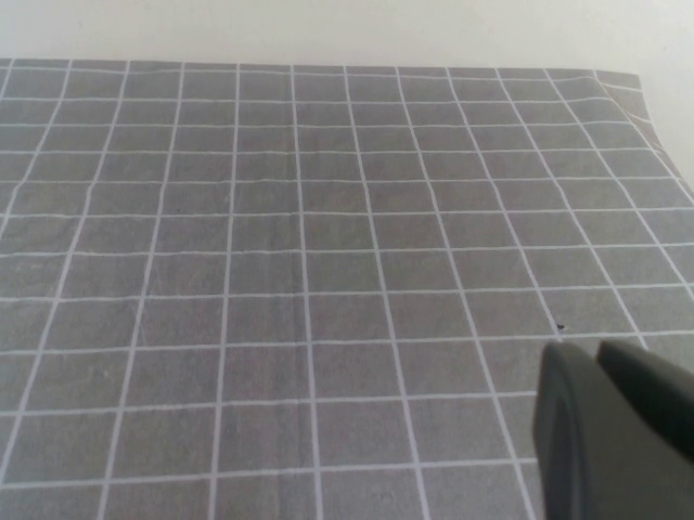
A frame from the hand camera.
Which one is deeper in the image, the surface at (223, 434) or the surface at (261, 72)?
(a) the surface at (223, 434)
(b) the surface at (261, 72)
(b) the surface at (261, 72)
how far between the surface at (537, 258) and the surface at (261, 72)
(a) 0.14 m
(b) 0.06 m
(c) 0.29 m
(c) 0.29 m
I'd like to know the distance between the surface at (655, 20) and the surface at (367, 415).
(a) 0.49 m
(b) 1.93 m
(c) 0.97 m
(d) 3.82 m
(a) 0.49 m
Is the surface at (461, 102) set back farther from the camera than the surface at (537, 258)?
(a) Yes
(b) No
(a) Yes
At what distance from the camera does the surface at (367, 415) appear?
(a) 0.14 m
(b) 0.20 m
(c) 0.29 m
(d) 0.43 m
(c) 0.29 m
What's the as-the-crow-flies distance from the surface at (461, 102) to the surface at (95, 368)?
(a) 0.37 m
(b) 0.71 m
(a) 0.37 m
